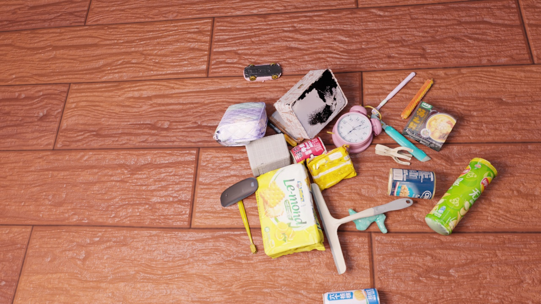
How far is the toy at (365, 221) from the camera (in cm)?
103.3
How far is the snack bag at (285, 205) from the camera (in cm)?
103.5
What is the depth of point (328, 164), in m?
1.048
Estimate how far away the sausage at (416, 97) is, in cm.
114.6
